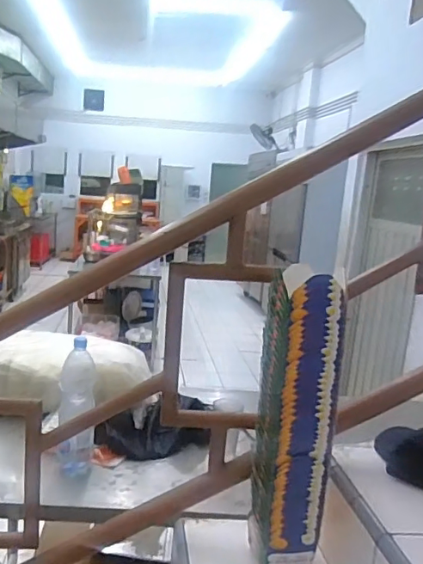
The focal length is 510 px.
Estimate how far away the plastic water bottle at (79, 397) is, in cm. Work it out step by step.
Opposite edges: (80, 335), (74, 476)
Real size ≈ 34.4 cm
Size in the image = √((80 − 74)² + (476 − 335)²) = 141 px
Distance from the camera = focal length × real size ÷ size in the image = 510 × 34.4 ÷ 141 = 124.4 cm
